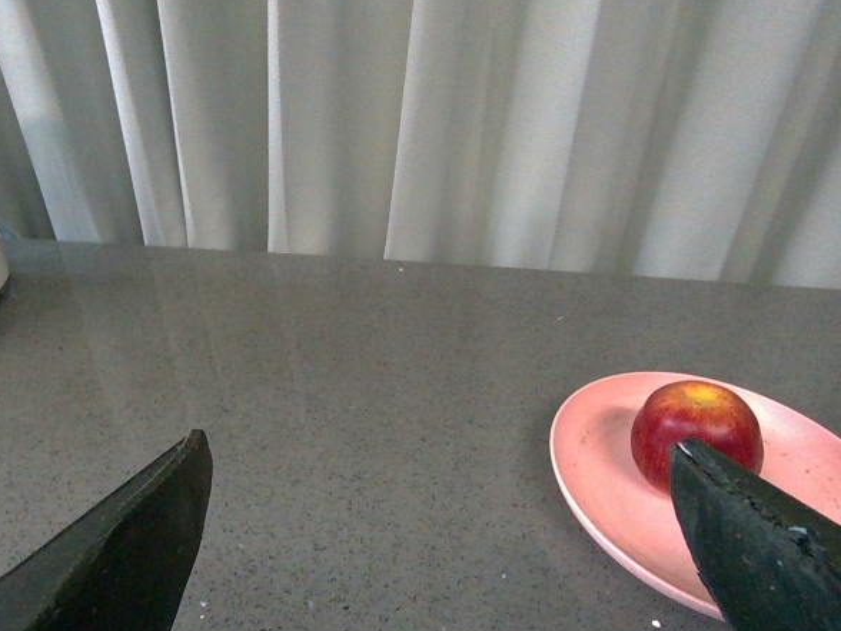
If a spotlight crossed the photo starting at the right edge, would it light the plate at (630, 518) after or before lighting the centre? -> Before.
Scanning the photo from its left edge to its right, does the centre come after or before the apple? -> Before.
